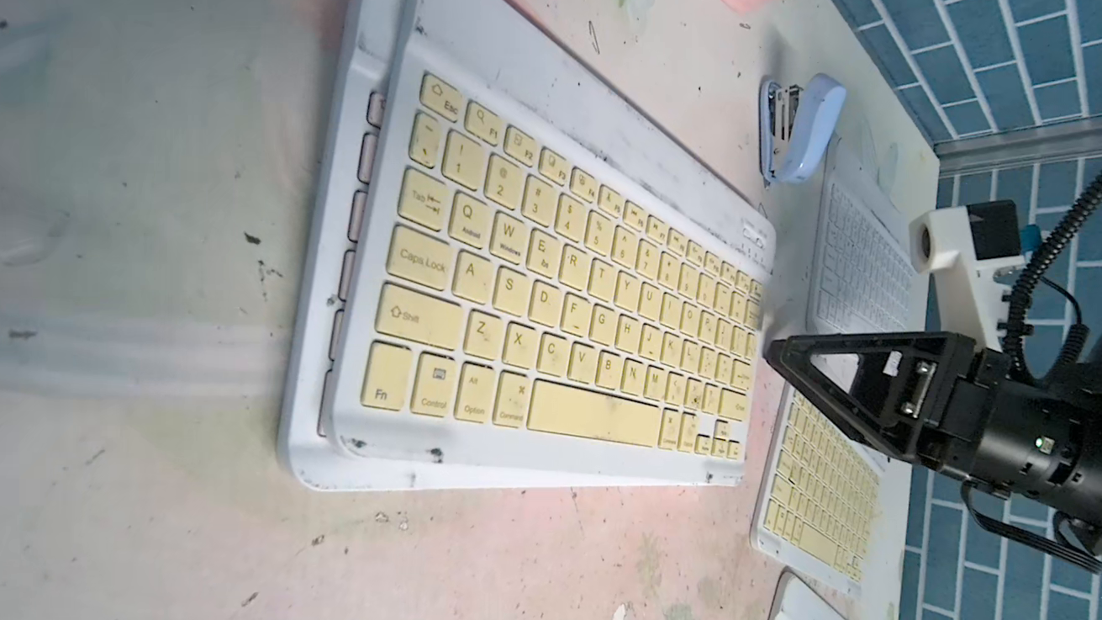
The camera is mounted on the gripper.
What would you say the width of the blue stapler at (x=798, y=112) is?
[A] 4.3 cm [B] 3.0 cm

[A] 4.3 cm

